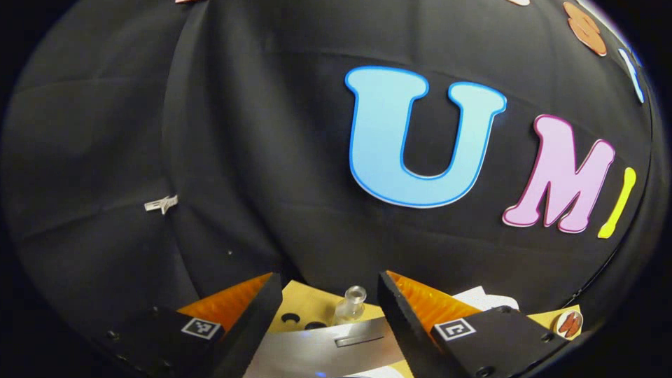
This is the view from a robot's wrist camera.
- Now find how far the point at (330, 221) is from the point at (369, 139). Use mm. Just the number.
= 224
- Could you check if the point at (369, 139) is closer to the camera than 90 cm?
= yes
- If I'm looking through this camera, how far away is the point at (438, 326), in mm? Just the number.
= 71
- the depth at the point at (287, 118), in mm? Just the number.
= 464
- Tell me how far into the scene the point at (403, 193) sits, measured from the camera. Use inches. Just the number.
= 17.6
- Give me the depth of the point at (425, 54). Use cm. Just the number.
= 34.0
